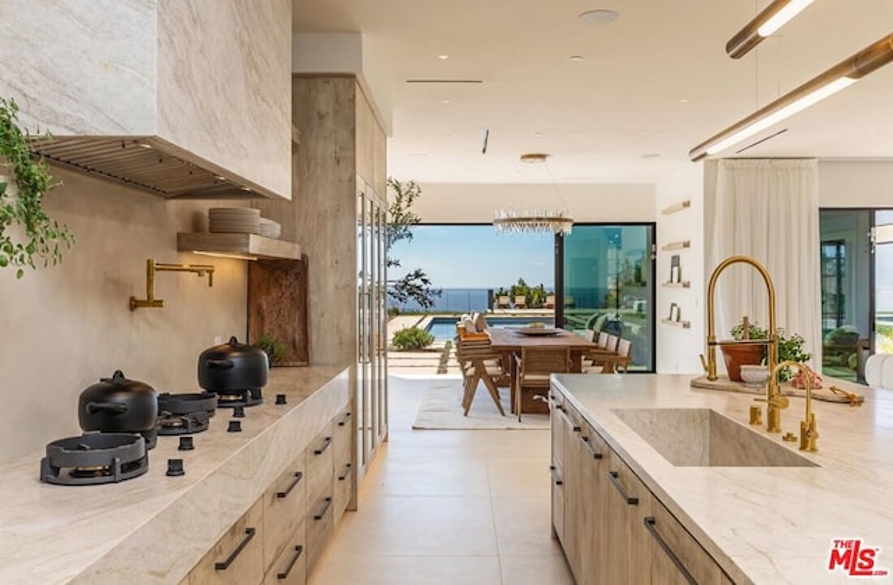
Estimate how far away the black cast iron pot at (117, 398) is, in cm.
203.9
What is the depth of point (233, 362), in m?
2.88
